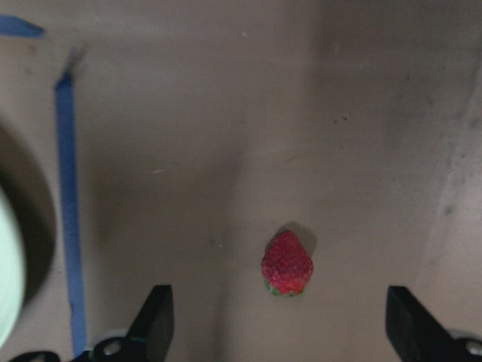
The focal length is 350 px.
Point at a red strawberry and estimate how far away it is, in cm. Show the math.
Position in the image: (287, 264)
Opposite edges: (271, 245), (301, 292)
Apparent size = √((301 − 271)² + (292 − 245)²) = 56 px
Physical size ≈ 3.5 cm
Distance = focal length × physical size / apparent size = 350 × 3.5 / 56 = 21.9 cm
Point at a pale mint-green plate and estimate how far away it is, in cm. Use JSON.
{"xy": [12, 260], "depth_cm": 20.2}
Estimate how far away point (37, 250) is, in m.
0.22
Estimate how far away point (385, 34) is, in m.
0.20
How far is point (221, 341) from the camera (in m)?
0.26
